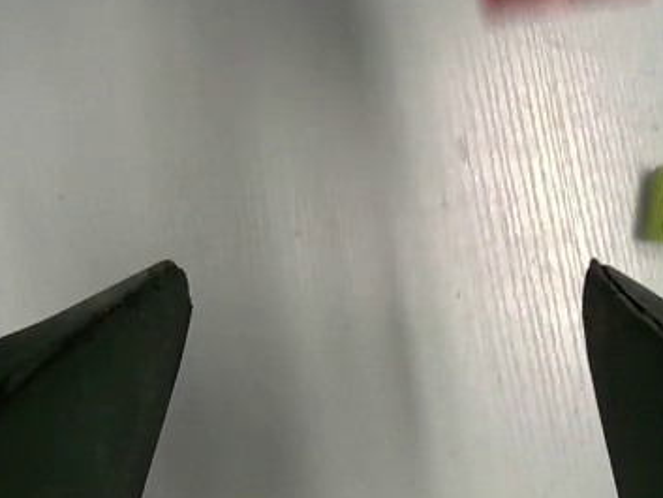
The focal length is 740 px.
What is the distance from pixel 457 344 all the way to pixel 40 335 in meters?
0.22

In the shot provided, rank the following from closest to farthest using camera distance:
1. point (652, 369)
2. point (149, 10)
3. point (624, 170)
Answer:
point (652, 369) < point (624, 170) < point (149, 10)

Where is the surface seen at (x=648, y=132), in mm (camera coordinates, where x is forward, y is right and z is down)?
(299, 135, -49)

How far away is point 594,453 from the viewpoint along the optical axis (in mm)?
301

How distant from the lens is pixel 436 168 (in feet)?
1.01

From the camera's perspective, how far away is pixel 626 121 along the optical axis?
0.30 meters

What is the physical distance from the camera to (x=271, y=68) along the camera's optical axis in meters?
0.32

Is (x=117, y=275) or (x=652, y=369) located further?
(x=117, y=275)

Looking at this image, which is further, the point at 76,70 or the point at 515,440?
the point at 76,70

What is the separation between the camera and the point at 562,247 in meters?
0.30

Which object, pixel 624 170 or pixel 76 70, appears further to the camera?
pixel 76 70

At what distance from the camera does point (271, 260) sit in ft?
1.04

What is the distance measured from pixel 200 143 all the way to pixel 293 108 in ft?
0.14

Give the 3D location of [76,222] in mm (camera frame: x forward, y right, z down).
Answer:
(326, -108, -12)

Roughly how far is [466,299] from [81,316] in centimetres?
21.3

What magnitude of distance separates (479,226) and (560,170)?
4.2 centimetres

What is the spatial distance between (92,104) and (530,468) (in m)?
0.24

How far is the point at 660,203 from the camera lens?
0.28m

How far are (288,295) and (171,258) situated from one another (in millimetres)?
52

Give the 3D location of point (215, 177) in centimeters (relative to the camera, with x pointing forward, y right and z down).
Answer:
(31.9, -4.9, -3.1)

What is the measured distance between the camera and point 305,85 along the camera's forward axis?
1.033 feet

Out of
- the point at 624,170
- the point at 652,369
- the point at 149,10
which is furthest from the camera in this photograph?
the point at 149,10

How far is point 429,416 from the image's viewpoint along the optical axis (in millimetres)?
309
